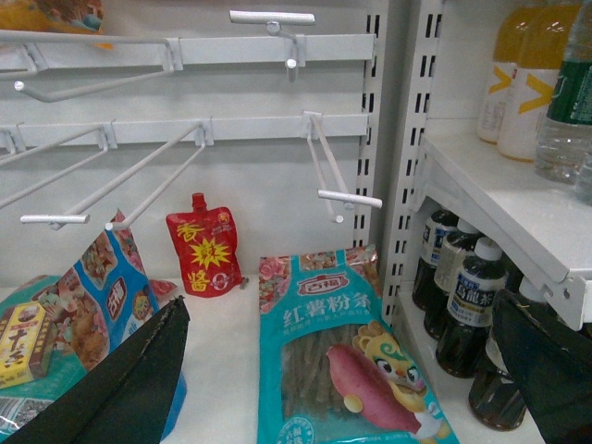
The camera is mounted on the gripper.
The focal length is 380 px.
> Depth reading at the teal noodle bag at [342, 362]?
42.5 cm
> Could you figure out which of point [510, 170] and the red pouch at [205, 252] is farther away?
The red pouch at [205, 252]
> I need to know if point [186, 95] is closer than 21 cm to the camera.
No
